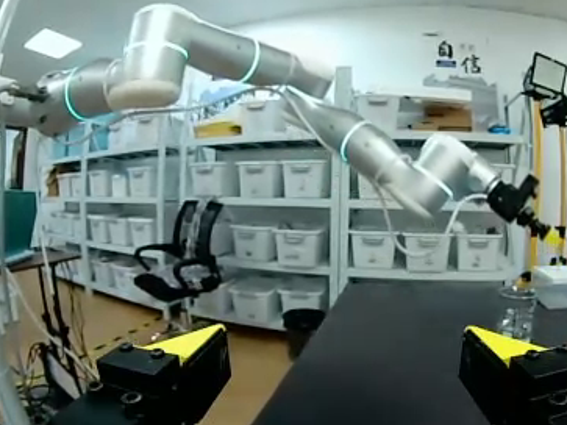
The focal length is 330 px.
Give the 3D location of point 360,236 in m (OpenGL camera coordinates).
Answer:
(0.448, -0.142, -1.899)

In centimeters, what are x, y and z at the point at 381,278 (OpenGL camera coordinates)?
(63.9, -44.0, -207.2)

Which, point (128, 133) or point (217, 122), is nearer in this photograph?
point (217, 122)

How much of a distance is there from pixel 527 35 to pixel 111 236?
4.001 meters

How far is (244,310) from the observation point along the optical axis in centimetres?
217.9

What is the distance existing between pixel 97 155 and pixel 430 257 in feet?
9.756

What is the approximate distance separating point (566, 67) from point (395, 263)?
1639mm

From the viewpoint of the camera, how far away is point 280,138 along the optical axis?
2.106 m

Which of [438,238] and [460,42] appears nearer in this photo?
[438,238]

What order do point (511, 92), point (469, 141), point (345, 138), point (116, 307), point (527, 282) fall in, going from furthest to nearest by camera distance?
1. point (116, 307)
2. point (511, 92)
3. point (469, 141)
4. point (527, 282)
5. point (345, 138)

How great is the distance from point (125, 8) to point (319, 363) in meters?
3.282

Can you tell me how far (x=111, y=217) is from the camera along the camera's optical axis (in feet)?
8.961

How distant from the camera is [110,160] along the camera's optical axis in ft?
10.304

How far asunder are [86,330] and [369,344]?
2.423 metres

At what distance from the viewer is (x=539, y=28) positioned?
180.4cm

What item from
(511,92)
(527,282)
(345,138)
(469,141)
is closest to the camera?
(345,138)

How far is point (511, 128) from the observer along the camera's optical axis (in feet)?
6.377

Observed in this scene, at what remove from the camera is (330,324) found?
53.6 cm

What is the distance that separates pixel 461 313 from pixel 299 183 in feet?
5.210

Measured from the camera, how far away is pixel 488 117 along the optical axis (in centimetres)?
203.0

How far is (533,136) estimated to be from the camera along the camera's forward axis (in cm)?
145.1

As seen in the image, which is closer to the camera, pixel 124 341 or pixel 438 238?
pixel 438 238

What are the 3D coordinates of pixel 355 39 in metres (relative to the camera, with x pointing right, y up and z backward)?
(0.533, 1.418, -2.391)
